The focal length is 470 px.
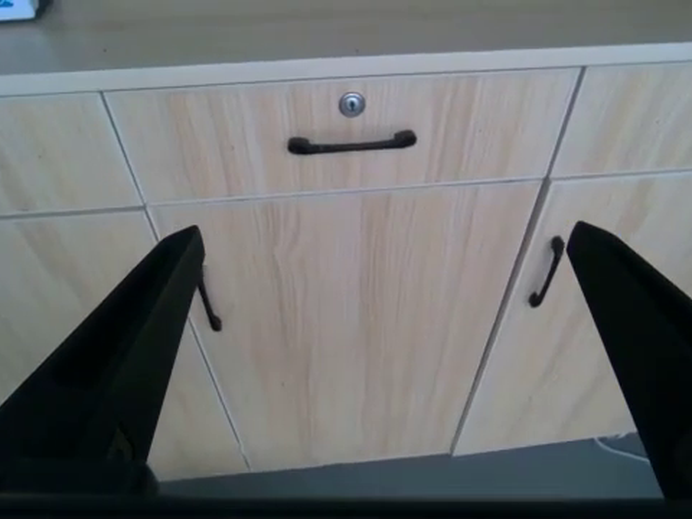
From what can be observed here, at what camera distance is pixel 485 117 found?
1.567ft

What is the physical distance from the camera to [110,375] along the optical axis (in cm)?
7.4

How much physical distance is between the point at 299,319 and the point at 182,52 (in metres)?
0.40

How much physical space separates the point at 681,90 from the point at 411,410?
0.73 meters

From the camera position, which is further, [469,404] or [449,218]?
[469,404]

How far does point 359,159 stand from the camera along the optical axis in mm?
494

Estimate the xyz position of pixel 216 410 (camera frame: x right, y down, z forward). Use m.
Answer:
(-0.245, 0.287, 0.894)

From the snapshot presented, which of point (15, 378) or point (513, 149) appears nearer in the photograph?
point (513, 149)

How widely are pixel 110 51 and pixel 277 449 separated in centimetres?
90.2

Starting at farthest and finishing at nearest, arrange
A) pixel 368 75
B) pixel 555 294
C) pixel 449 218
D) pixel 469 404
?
pixel 469 404, pixel 555 294, pixel 449 218, pixel 368 75

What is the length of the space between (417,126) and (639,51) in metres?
0.22

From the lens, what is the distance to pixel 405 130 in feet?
1.57

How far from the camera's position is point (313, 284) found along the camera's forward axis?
0.64m

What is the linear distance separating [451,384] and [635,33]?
2.143ft

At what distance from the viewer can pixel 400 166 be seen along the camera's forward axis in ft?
1.67

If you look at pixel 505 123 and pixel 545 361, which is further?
pixel 545 361

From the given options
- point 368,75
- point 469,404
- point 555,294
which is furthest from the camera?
point 469,404

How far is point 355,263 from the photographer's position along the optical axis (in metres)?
0.62

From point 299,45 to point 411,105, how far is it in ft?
0.40

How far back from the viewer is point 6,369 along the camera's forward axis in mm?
733

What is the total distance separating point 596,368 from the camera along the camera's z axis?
0.94 meters

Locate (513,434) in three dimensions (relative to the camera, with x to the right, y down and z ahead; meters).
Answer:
(0.421, 0.440, 1.166)

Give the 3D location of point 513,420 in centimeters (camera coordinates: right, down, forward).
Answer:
(39.5, 37.9, 109.4)
